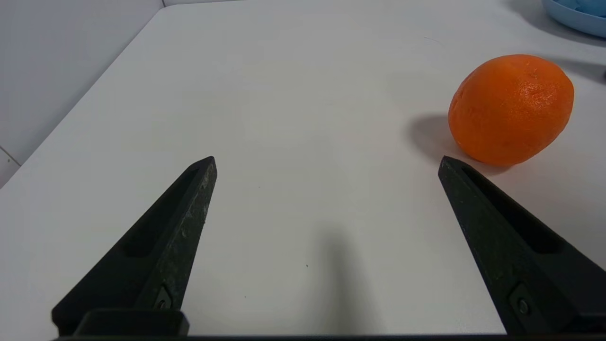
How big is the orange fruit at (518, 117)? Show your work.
Physical size ≈ 7.0 cm
Opposite edges: (476, 68), (544, 148)
Size in pixels = sqrt((544 - 476)^2 + (148 - 68)^2) = 105 px
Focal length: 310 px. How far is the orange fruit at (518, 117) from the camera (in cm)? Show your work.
Depth = focal length * physical size / size in pixels = 310 * 7.0 / 105 = 20.7 cm
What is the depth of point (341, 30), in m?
0.43
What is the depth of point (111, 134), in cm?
28.8
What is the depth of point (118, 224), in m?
0.21
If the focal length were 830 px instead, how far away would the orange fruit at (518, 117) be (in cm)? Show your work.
Depth = focal length * physical size / size in pixels = 830 * 7.0 / 105 = 55.3 cm
